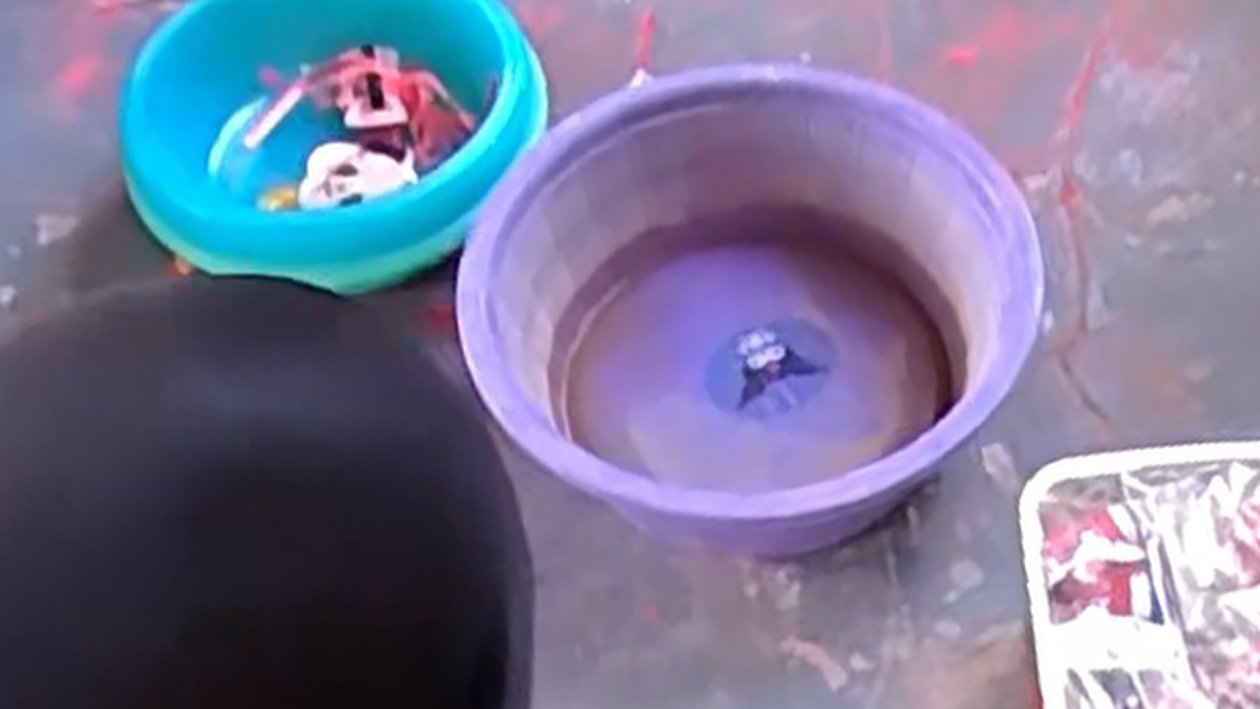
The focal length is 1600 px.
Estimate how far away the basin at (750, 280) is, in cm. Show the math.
Edges: (455, 309), (1045, 309)
Physical size ≈ 31.3 cm
Apparent size = 1045 - 455 = 590 px
Distance from the camera = focal length * physical size / apparent size = 1600 * 31.3 / 590 = 84.9 cm
